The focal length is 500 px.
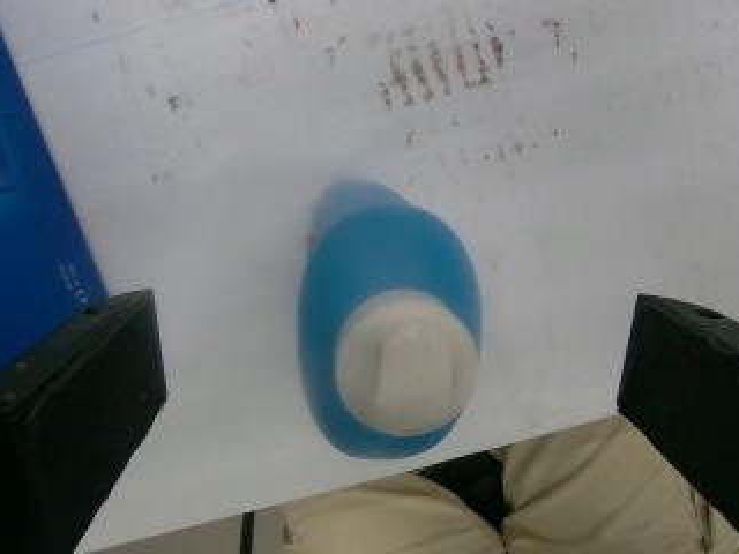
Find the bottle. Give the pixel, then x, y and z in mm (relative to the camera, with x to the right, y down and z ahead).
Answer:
(393,335), at (5, 12, 104)

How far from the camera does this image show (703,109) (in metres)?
0.295

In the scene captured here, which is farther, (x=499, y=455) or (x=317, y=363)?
(x=499, y=455)

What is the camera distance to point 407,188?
0.936 feet

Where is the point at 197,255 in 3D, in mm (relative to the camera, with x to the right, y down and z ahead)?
(-98, -12, 280)

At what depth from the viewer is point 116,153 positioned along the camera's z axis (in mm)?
264

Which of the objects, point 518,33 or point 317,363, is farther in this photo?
point 518,33

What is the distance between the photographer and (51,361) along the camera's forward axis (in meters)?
0.069

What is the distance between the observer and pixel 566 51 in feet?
0.918

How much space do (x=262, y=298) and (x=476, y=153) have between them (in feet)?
0.484

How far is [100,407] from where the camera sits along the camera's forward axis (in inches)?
2.91

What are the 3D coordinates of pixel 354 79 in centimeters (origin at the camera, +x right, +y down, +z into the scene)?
(-0.8, -10.6, 27.0)

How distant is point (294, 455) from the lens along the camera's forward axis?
313 mm

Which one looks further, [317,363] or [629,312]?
[629,312]

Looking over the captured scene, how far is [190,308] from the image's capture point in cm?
28.6

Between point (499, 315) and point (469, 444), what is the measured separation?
0.285 ft

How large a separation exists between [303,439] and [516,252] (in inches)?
6.79

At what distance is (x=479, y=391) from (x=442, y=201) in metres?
0.120
